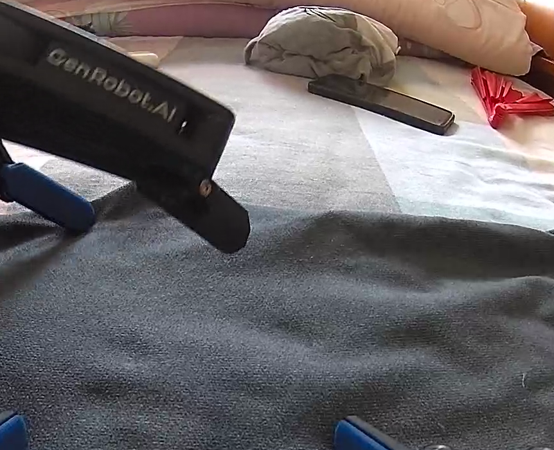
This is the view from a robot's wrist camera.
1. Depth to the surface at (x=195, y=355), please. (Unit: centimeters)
16.5 cm.
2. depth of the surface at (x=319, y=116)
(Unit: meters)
0.451 m.
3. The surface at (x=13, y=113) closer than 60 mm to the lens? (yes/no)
No.
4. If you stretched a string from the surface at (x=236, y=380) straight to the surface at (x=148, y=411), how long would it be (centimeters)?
3.2 cm.
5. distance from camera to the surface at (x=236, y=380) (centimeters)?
15.7 cm.
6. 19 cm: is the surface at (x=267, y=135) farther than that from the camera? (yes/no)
Yes.
